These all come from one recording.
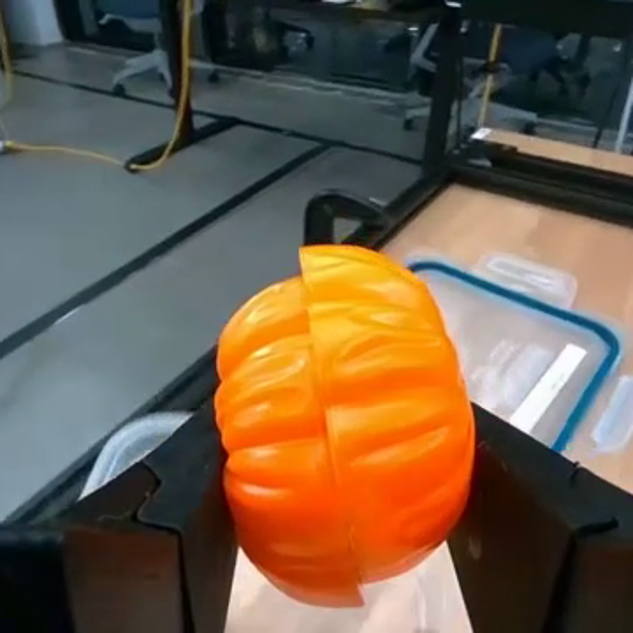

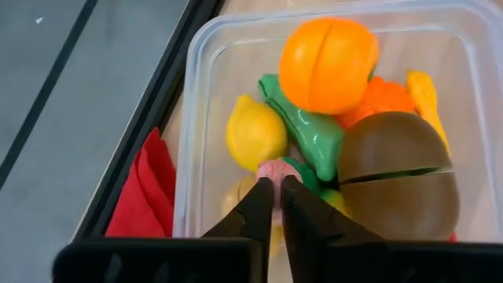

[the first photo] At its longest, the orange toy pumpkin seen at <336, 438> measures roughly five centimetres.
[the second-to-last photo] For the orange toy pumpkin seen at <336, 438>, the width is four centimetres.
